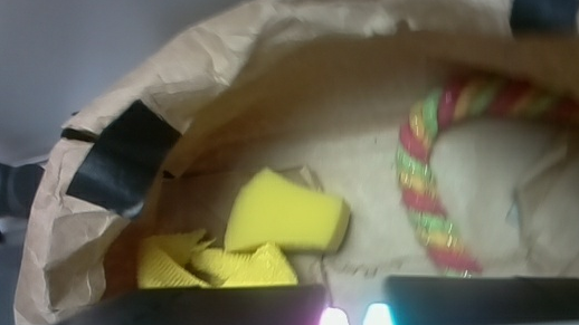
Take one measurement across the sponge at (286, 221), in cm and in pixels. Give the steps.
True size ≈ 3.4 cm
Edge pixels: (286, 249), (287, 179)
Size in pixels = sqrt((287 - 286)^2 + (249 - 179)^2) = 70 px
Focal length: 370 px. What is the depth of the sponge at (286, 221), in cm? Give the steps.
Depth = focal length * true size / size in pixels = 370 * 3.4 / 70 = 18.0 cm
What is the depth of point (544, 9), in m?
0.102
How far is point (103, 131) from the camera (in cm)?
11.9
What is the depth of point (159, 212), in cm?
22.0
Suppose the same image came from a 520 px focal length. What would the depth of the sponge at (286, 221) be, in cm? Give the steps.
Depth = focal length * true size / size in pixels = 520 * 3.4 / 70 = 25.3 cm
